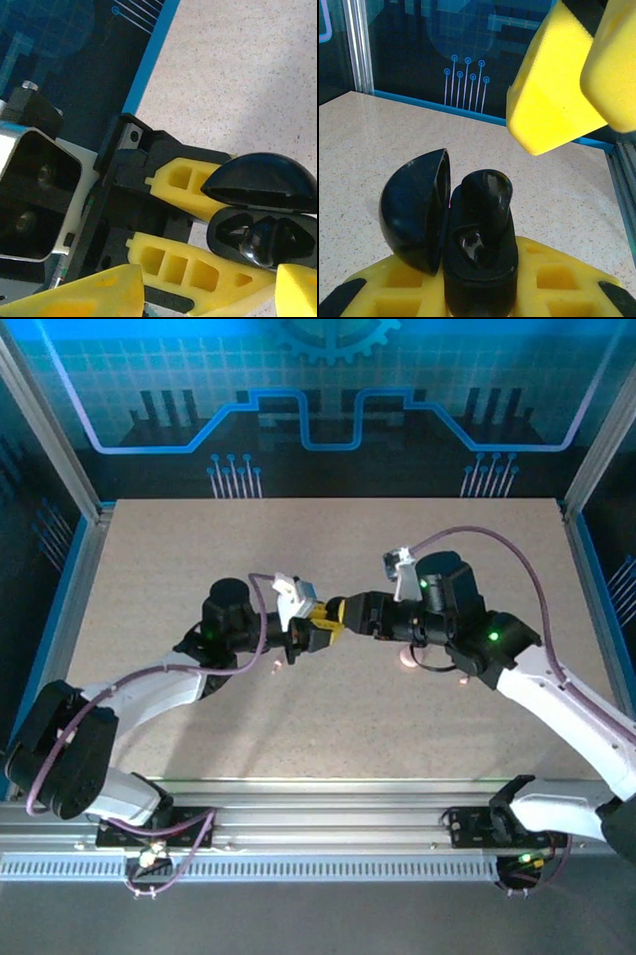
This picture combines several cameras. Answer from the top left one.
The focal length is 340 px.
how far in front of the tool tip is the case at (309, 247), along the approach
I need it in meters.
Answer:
0.022 m.
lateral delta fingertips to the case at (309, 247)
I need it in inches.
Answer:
1.4 in to the right.
